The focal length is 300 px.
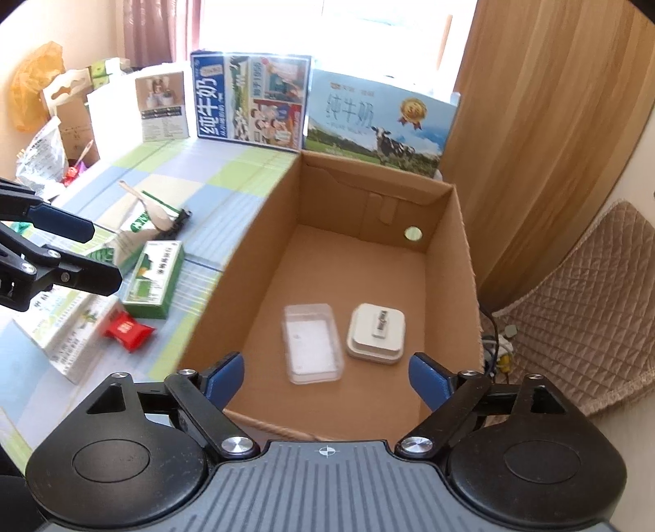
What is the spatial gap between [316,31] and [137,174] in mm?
1079

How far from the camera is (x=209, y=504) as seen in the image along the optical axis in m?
0.039

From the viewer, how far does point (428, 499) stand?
0.137 feet

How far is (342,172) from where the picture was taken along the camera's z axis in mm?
388

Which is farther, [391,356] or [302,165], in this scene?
[302,165]

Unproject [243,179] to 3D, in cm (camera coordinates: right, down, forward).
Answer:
(-15.8, -19.9, 54.7)

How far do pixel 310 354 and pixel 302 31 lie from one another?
4.820 ft

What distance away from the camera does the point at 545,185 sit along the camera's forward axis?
23.11 inches

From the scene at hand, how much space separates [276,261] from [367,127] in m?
0.319

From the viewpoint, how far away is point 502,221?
0.708 metres

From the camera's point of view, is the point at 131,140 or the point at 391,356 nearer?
the point at 391,356

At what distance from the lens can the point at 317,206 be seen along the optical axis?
17.35 inches

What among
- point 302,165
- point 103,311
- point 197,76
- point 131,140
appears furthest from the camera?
point 131,140

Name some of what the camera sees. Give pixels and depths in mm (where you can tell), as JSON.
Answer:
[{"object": "white plug adapter", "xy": [377, 333], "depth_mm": 332}, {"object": "white-and-green box", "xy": [71, 332], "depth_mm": 275}, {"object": "green medicine box", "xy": [156, 278], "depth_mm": 349}, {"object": "clear plastic case", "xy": [313, 343]}, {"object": "wooden spoon", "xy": [154, 208], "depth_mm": 419}, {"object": "red sachet", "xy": [127, 330], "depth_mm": 304}]

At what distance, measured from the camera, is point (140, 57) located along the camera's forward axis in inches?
50.13

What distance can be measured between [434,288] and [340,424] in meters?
0.204

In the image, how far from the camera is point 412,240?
17.92 inches

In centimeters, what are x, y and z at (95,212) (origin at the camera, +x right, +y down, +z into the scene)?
(-44.6, -13.8, 45.5)
